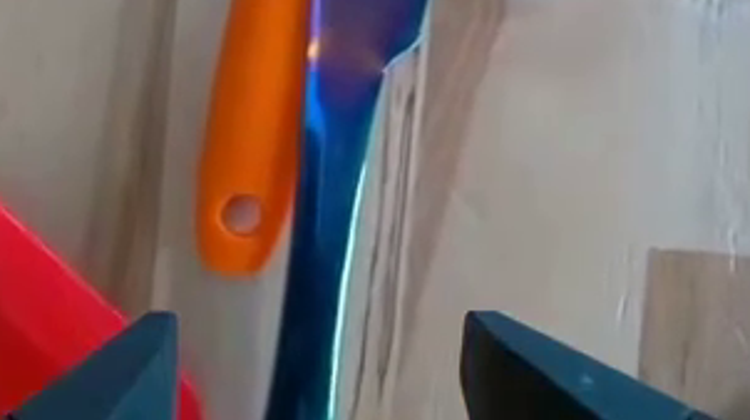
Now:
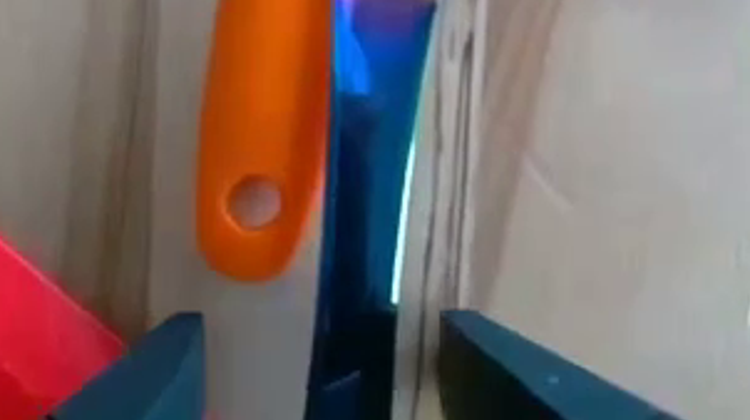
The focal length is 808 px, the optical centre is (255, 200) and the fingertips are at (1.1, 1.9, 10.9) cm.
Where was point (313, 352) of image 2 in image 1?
[279, 336]
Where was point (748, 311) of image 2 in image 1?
[617, 312]
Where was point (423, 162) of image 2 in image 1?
[372, 187]
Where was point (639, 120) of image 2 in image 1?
[539, 160]
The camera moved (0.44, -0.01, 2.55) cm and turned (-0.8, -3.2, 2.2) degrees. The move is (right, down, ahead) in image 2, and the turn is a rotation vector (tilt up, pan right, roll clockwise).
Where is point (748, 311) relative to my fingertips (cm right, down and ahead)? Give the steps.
Match in image 1: (617, 312)
Lens distortion: small
Corrected for the turn = (617, 312) rotated by (0.8, 3.2, -2.2) degrees = (676, 288)
Shift in x = 676 - 748 = -72 px
Pixels from centre = 676 - 255 = 421 px
Depth = (focal length · move right - pixels from centre · move ahead) / shift = (808 · 0.44 - 421 · 2.55) / (-72) = (355.52 - 1073.55) / (-72) = -718.03 / (-72) = 10.0 cm
Right of the camera = (x - centre x) · depth / focal length = (748 - 255) · 10.0 / 808 = 6.1 cm
Down from the camera = (y - centre y) · depth / focal length = (311 - 200) · 10.0 / 808 = 1.4 cm
From the fingertips = (right, down, depth) - fingertips = (6.1, 1.4, 10.0) - (1.1, 1.9, 10.9) = (5.0, -0.5, -0.9) cm
Is that point where the fingertips would close? no
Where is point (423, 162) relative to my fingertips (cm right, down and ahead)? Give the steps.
Match in image 1: (372, 187)
Lens distortion: small
Corrected for the turn = (372, 187) rotated by (0.8, 3.2, -2.2) degrees = (418, 170)
Shift in y = 170 - 162 = 8 px, too small to triangulate
Depth ≈ 9.3 cm
Right of the camera = (x - centre x) · depth / focal length = (423 - 255) · 9.3 / 808 = 1.9 cm
Down from the camera = (y - centre y) · depth / focal length = (162 - 200) · 9.3 / 808 = -0.4 cm
From the fingertips = (right, down, depth) - fingertips = (1.9, -0.4, 9.3) - (1.1, 1.9, 10.9) = (0.8, -2.3, -1.6) cm
Is that point where the fingertips would close? no
